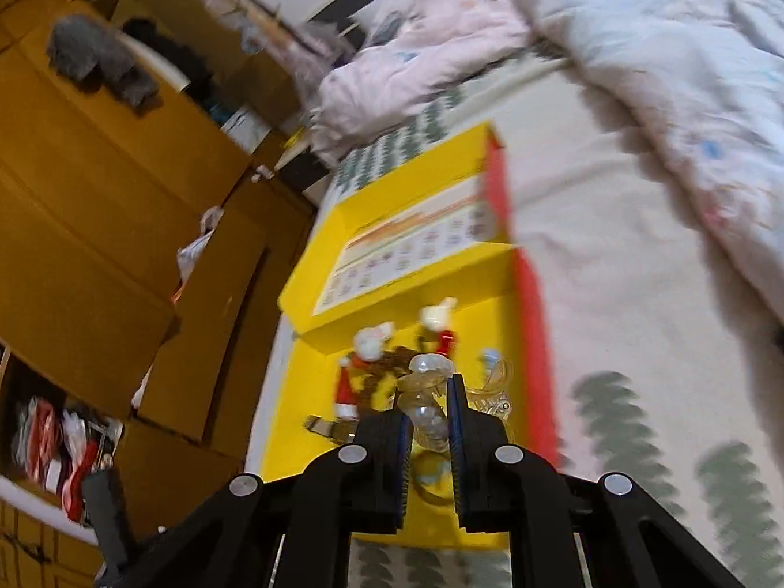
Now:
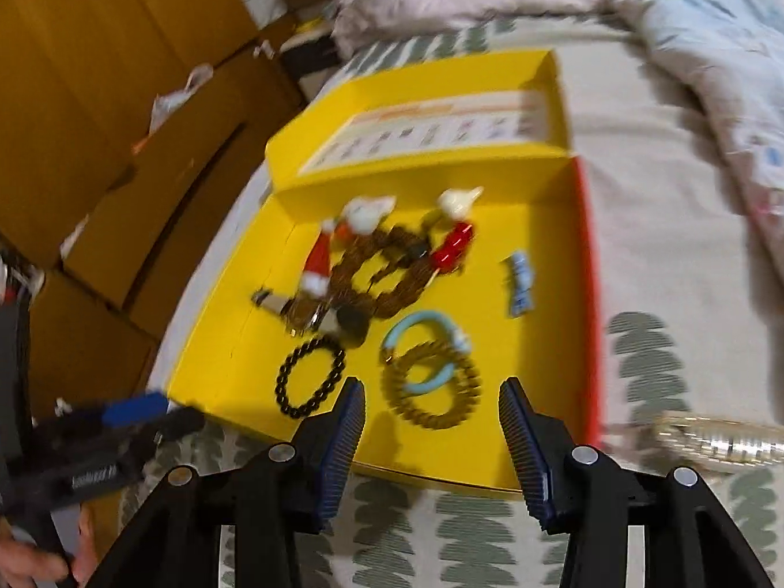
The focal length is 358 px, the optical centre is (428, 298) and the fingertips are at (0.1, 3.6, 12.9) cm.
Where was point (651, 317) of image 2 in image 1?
[611, 372]
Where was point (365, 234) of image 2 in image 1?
[375, 360]
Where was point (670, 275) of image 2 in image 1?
[632, 322]
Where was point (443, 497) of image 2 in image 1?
[467, 570]
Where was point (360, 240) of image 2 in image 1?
[372, 365]
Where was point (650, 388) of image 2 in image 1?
[618, 441]
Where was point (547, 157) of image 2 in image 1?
[493, 256]
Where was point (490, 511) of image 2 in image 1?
[501, 578]
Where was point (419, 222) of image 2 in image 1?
[414, 336]
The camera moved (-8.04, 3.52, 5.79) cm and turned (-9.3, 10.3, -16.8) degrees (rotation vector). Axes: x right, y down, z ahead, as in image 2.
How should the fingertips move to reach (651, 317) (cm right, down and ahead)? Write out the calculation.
In image 1: (611, 372)
Lens distortion: too large to triangulate
Depth ≈ 22.3 cm
Right of the camera ≈ 16.2 cm
Down from the camera ≈ 1.4 cm
From the fingertips = (right, down, depth) - fingertips = (16.2, 1.4, 22.3) - (0.1, 3.6, 12.9) = (16.1, -2.2, 9.4) cm
Would the fingertips close on that exact spot? no
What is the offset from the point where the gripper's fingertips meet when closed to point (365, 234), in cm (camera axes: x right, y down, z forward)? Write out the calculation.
In image 1: (375, 360)
Lens distortion: small
Without the rotation = (375, 360) rotated by (9.3, -10.3, 16.8) degrees = (301, 275)
Parallax in x = 301 - 365 = -64 px
Pixels from centre = 301 - 428 = -127 px
Depth = (focal length × move right - pixels from centre × move ahead) / parallax = (358 × (-8.04) - (-127) × 5.79) / (-64) = (-2878.32 - (-735.33)) / (-64) = -2142.99 / (-64) = 33.5 cm
Right of the camera = (x - centre x) × depth / focal length = (365 - 428) × 33.5 / 358 = -5.9 cm
Down from the camera = (y - centre y) × depth / focal length = (234 - 298) × 33.5 / 358 = -6.0 cm
From the fingertips = (right, down, depth) - fingertips = (-5.9, -6.0, 33.5) - (0.1, 3.6, 12.9) = (-6.0, -9.6, 20.6) cm
Would the fingertips close on that exact spot? no
